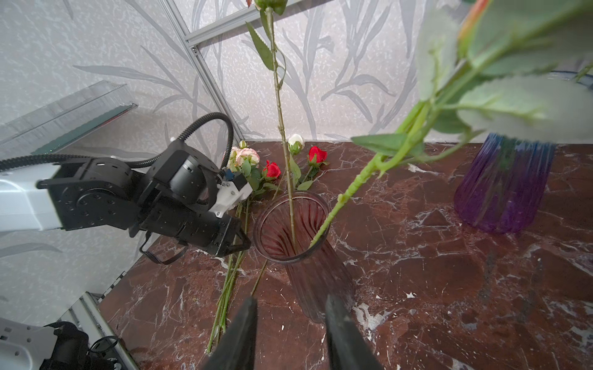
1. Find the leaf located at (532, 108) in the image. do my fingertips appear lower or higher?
lower
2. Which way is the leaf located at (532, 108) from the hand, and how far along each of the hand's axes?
right by 0.062 meters, then up by 0.080 meters, then back by 0.007 meters
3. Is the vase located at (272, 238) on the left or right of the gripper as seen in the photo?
left
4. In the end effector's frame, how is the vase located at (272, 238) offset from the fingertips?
left by 0.018 meters, then down by 0.093 meters, then forward by 0.155 meters
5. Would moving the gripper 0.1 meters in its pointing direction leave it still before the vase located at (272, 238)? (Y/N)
Y
